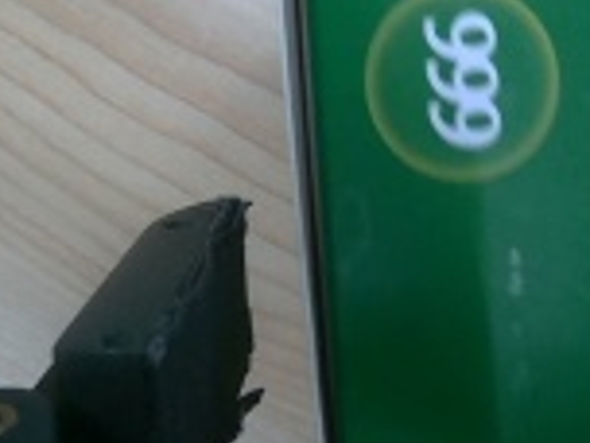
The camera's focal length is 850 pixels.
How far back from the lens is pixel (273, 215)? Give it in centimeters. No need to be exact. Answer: roughly 21 centimeters
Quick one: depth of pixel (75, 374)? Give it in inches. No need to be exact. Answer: roughly 3 inches
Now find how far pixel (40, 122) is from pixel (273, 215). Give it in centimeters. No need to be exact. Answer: roughly 6 centimeters
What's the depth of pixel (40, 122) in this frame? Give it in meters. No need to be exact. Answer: roughly 0.22 meters
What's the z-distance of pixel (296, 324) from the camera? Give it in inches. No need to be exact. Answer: roughly 8 inches
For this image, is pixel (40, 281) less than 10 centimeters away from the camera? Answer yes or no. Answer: no
